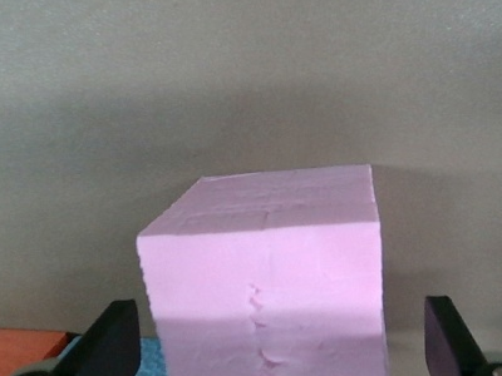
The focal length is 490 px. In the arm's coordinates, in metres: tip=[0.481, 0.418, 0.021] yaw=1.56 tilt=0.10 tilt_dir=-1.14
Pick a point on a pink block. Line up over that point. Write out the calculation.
Pink block: at (269, 296)
Spot straight below the gripper: (282, 306)
Error right in the picture ≈ 0.003 m
Error up in the picture ≈ 0.023 m
Picture right, in the arm's axes = (cos(yaw), sin(yaw)) = (cos(1.56), sin(1.56)) = (0.011, 1.000)
Picture up, in the arm's axes = (-sin(yaw), cos(yaw)) = (-1.000, 0.011)
Move = error right × picture right + error up × picture up = 0.003 × (0.011, 1.000) + 0.023 × (-1.000, 0.011) = (-0.023, 0.003) m
Target = tip + move = (0.481, 0.418) + (-0.023, 0.003) = (0.458, 0.421) m
Distance to move = √((-0.023)² + 0.003²) = 0.023 m
Lined up before moving (within 0.02 m)? 0.023 ≥ 0.02, so no
